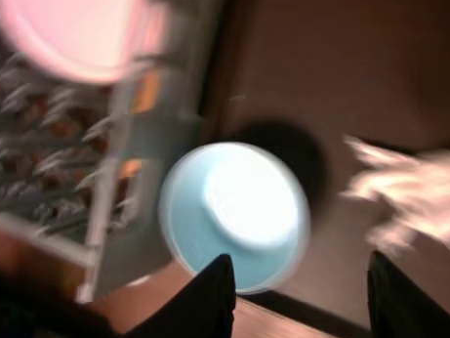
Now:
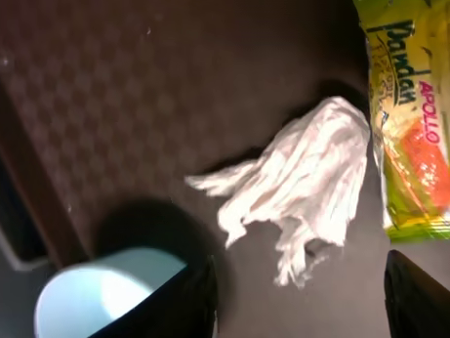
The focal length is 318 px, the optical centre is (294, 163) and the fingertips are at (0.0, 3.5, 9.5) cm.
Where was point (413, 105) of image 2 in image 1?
out of view
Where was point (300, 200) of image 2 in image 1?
[425, 202]
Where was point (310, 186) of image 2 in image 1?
[438, 198]
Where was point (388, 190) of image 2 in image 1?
out of view
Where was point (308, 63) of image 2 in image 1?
out of view
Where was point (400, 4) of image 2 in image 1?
out of view
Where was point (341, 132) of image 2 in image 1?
out of view
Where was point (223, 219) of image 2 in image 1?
[364, 179]
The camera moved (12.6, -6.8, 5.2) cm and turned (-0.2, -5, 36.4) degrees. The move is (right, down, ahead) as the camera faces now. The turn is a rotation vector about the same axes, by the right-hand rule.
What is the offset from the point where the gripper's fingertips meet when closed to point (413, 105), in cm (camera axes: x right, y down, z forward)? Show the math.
In image 1: out of view, so can't triangulate
Depth by eye ≈ 15.8 cm
Right of the camera = (x - centre x) · depth / focal length = (413 - 294) · 15.8 / 318 = 5.9 cm
Down from the camera = (y - centre y) · depth / focal length = (105 - 163) · 15.8 / 318 = -2.9 cm
From the fingertips = (right, down, depth) - fingertips = (5.9, -2.9, 15.8) - (0.0, 3.5, 9.5) = (5.9, -6.4, 6.3) cm
Between the fingers? no
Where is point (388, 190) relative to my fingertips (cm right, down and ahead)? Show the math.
In image 1: out of view, so can't triangulate
Depth by eye ≈ 17.1 cm
Right of the camera = (x - centre x) · depth / focal length = (388 - 294) · 17.1 / 318 = 5.1 cm
Down from the camera = (y - centre y) · depth / focal length = (190 - 163) · 17.1 / 318 = 1.5 cm
From the fingertips = (right, down, depth) - fingertips = (5.1, 1.5, 17.1) - (0.0, 3.5, 9.5) = (5.1, -2.0, 7.6) cm
Between the fingers? no
